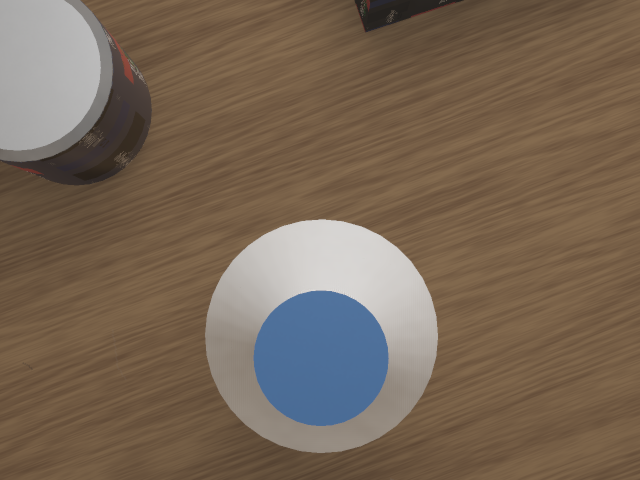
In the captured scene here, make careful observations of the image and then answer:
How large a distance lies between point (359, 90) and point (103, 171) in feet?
0.435

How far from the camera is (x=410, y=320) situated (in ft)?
1.101

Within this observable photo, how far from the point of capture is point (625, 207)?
547mm

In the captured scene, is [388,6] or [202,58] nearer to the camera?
[388,6]

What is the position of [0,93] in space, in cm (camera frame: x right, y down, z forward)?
(-12.7, -5.8, 43.9)

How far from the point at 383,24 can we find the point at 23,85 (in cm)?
18.9

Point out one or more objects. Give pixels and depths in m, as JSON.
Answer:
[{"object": "can", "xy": [67, 94], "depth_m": 0.439}]

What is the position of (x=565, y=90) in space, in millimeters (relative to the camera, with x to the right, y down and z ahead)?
(123, -75, 550)

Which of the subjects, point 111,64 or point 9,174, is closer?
point 111,64

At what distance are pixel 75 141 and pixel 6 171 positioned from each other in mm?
121

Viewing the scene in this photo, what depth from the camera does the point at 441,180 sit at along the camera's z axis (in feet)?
1.797

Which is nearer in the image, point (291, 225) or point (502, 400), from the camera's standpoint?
point (291, 225)

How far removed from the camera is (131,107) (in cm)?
49.1

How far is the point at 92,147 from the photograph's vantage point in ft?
1.530

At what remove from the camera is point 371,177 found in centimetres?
54.8

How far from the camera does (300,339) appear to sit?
24.4 centimetres

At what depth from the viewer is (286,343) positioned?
0.801ft

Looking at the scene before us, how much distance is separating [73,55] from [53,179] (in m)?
0.094
